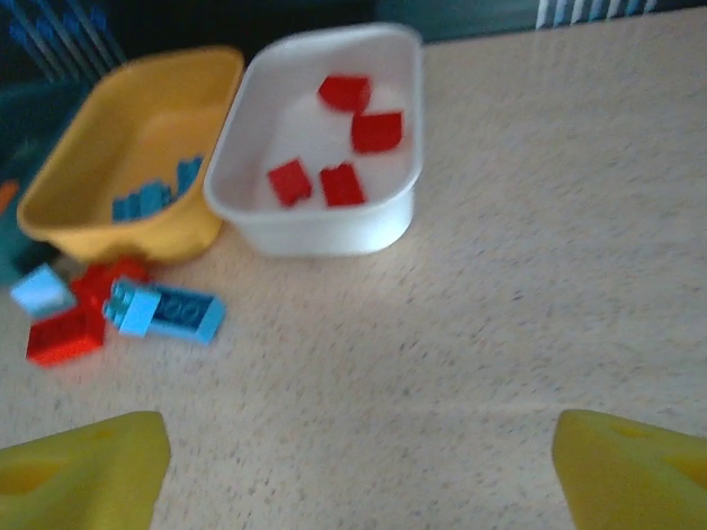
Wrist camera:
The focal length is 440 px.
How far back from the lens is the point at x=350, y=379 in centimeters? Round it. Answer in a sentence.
The point at x=350, y=379 sits 29 cm from the camera.
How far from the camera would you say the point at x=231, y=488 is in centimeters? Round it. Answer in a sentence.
The depth of the point at x=231, y=488 is 26 cm.
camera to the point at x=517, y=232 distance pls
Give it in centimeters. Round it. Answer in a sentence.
The camera sees the point at x=517, y=232 at a depth of 34 cm.
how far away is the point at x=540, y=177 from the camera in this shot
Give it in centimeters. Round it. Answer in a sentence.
The point at x=540, y=177 lies at roughly 37 cm from the camera.
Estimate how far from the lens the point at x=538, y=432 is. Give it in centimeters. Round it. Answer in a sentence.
From the viewpoint of this photo, the point at x=538, y=432 is 25 cm away.
